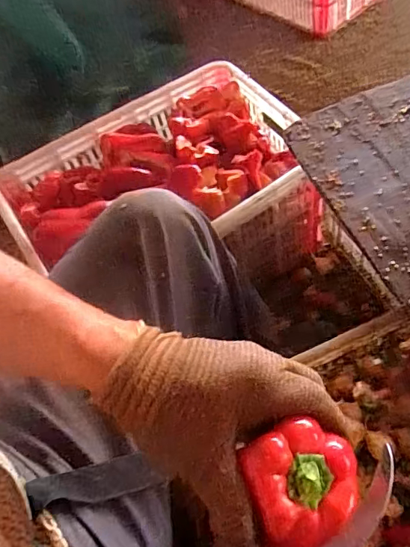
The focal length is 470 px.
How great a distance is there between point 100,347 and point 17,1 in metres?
1.331

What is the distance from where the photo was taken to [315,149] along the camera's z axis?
26.78 inches

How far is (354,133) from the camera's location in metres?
0.683

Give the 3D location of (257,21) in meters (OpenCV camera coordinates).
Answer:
(0.172, -0.766, 1.397)

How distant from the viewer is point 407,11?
1389 mm

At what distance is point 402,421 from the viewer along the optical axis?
583 millimetres

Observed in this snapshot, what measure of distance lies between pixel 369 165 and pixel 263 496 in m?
0.522

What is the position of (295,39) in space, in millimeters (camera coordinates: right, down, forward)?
(276, -683, 1328)

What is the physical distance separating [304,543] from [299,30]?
4.655 feet

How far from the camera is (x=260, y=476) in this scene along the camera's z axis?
0.863 ft

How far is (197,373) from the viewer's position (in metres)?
0.279

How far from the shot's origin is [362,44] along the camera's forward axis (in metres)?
1.311

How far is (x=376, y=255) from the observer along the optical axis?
0.576 m

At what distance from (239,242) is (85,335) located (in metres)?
0.536

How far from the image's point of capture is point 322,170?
660 millimetres

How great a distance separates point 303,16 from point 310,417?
4.522 ft

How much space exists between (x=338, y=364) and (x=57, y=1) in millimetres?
1268

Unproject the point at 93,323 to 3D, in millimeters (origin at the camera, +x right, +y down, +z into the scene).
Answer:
(-64, 30, 303)
